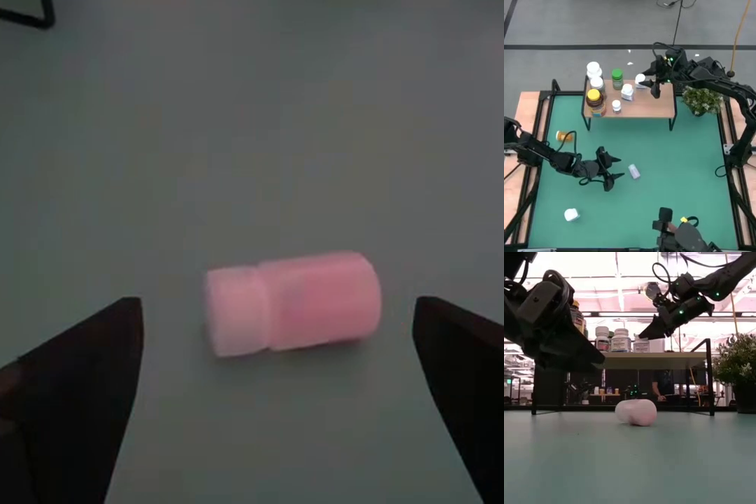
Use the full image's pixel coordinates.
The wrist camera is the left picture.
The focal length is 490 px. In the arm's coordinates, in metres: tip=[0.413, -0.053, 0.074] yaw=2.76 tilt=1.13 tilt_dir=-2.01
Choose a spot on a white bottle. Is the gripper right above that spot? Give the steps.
White bottle: at (291, 303)
Where the gripper would land: (238, 453)
Error right in the image ≈ 0.016 m
Error up in the image ≈ 0.043 m
Image right, in the arm's axes = (cos(yaw), sin(yaw)) = (cos(2.76), sin(2.76)) = (-0.928, 0.372)
Image up, in the arm's axes = (-sin(yaw), cos(yaw)) = (-0.372, -0.928)
Move = error right × image right + error up × image up = 0.016 × (-0.928, 0.372) + 0.043 × (-0.372, -0.928) = (-0.031, -0.034) m
Goal = tip + move = (0.413, -0.053) + (-0.031, -0.034) = (0.382, -0.087) m
Distance to move = √((-0.031)² + (-0.034)²) = 0.046 m
Lined up (within 0.02 m)? 0.046 ≥ 0.02, so no
